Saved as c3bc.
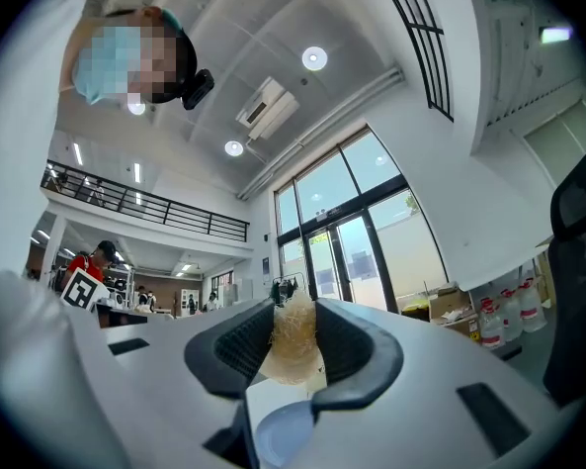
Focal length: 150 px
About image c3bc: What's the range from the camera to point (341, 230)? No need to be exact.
3.0 m

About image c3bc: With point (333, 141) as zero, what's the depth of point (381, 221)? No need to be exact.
-0.9 m

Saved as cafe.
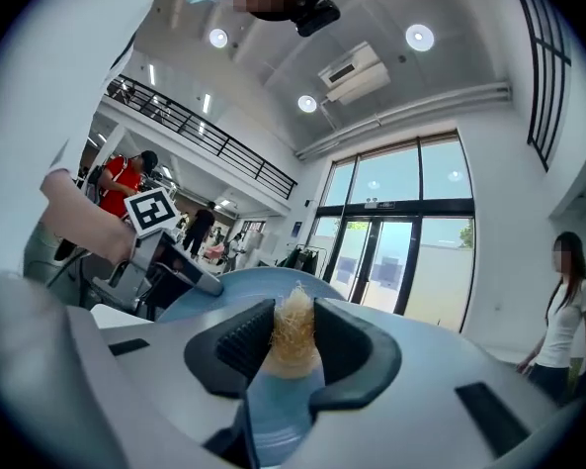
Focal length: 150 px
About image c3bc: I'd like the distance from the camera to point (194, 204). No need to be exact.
3.9 m

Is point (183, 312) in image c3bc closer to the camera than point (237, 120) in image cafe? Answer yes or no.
no

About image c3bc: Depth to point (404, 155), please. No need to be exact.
2.0 m

